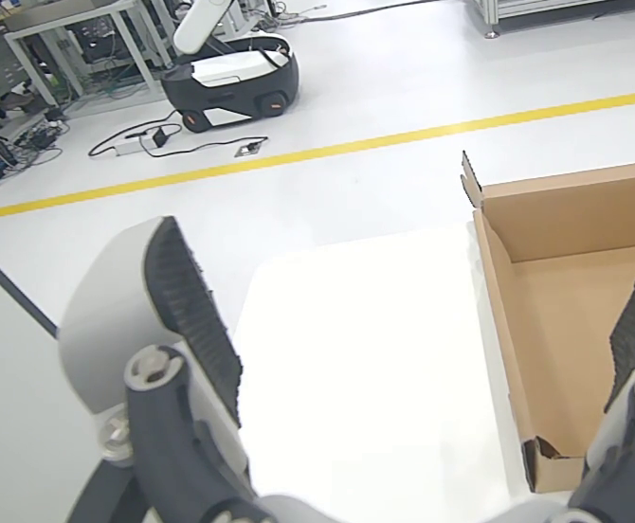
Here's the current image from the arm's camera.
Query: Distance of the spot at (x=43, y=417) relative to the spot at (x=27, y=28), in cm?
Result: Estimated: 357 centimetres.
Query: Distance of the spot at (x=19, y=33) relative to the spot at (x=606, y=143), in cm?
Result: Estimated: 369 centimetres.
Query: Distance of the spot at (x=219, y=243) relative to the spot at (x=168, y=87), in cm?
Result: Estimated: 118 centimetres.
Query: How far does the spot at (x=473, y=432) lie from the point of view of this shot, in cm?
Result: The spot at (x=473, y=432) sits about 31 centimetres away.
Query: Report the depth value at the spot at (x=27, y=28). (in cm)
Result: The camera is 325 centimetres from the spot at (x=27, y=28).
